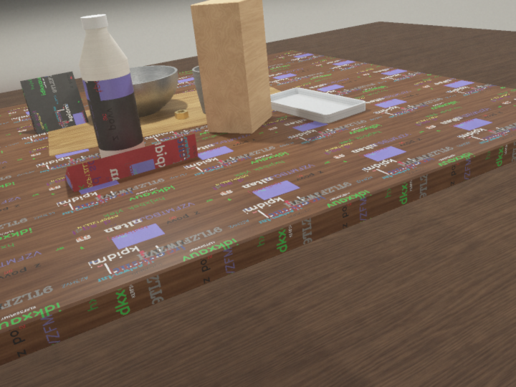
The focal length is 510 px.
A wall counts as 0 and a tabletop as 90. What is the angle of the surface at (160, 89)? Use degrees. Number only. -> 12
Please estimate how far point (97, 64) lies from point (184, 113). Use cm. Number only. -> 21.5
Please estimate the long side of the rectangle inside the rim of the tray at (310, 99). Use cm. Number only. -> 15.6
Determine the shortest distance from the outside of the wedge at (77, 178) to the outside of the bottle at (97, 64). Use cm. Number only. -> 0.6
